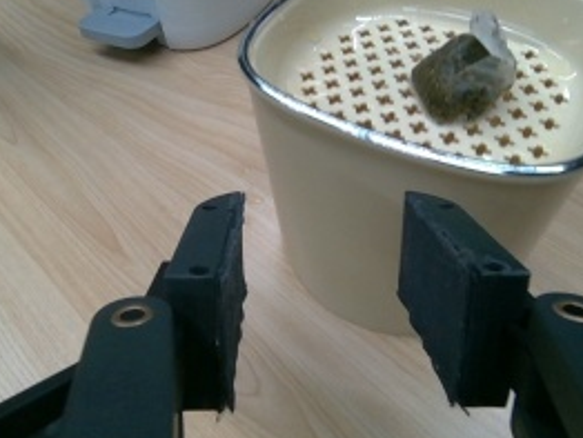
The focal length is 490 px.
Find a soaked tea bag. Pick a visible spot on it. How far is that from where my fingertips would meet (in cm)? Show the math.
Where the fingertips would meet: at (320, 223), depth ~ 11.2 cm
Soaked tea bag: at (463, 74), depth ~ 19.5 cm
Forward = object depth - fingertip depth = 19.5 - 11.2 = 8.3 cm
Right of the fingertips ~ 6.5 cm
Down from the fingertips ~ -5.6 cm
Distance = sqrt(forward**2 + right**2 + down**2) = sqrt(8.3**2 + 6.5**2 + (-5.6)**2) = 11.9 cm
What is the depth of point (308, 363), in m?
0.238
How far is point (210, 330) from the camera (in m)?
0.075
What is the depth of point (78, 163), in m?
0.339
